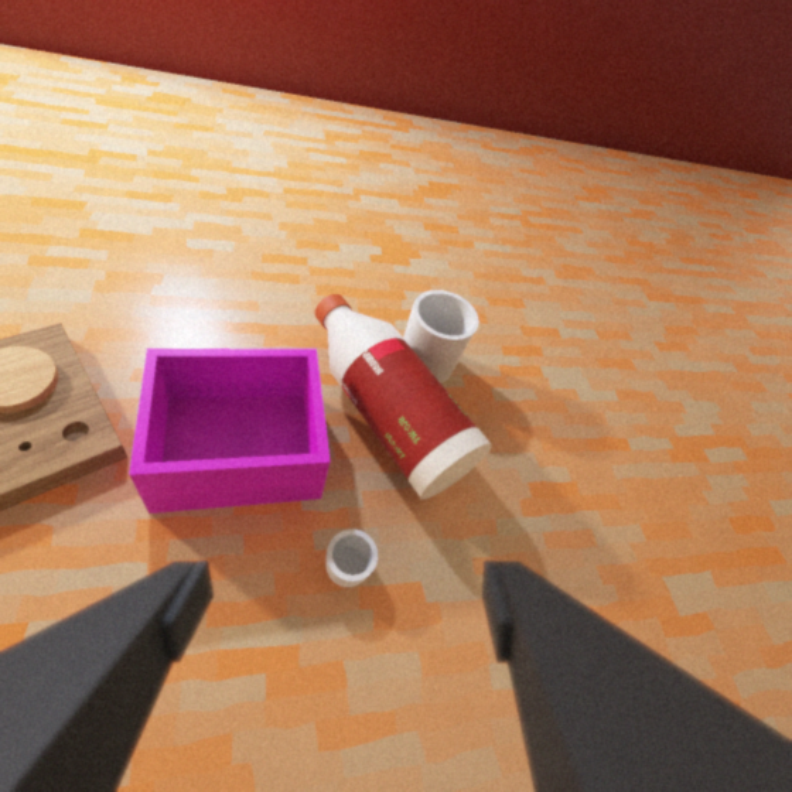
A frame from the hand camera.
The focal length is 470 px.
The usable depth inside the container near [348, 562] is 2.0 cm.
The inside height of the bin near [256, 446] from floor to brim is 5.2 cm.
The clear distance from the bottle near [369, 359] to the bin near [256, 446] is 1.5 cm.
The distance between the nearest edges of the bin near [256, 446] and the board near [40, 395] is 1.7 cm.
